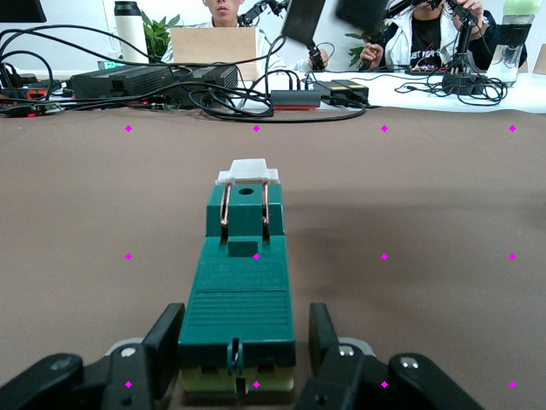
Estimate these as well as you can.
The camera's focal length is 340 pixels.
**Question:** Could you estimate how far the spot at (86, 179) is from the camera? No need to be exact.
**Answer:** roughly 34 cm

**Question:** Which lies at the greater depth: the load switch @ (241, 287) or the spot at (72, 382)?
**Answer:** the load switch @ (241, 287)

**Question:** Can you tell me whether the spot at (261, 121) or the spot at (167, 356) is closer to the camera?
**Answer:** the spot at (167, 356)

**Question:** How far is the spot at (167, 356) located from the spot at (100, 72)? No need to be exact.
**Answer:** roughly 74 cm

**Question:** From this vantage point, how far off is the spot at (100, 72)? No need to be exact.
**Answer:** roughly 71 cm

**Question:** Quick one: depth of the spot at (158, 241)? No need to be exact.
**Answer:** roughly 24 cm

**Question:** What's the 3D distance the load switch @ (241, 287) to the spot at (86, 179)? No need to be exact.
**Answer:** roughly 26 cm

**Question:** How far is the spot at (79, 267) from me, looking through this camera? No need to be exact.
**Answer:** roughly 21 cm

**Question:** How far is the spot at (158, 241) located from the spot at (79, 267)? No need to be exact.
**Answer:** roughly 5 cm

